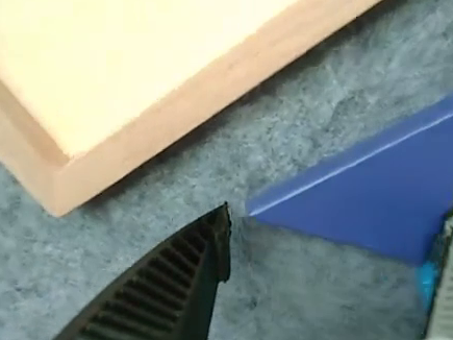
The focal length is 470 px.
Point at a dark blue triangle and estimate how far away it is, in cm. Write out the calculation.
Pixel: (392, 188)
Opposite edges: (367, 139), (425, 253)
Span in the image = sqrt((425 - 367)**2 + (253 - 139)**2) = 128 px
True span ~ 3.2 cm
Depth = focal length * true span / span in the image = 470 * 3.2 / 128 = 11.8 cm
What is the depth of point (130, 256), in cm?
13.2
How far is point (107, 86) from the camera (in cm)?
11.2
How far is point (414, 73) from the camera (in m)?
0.110
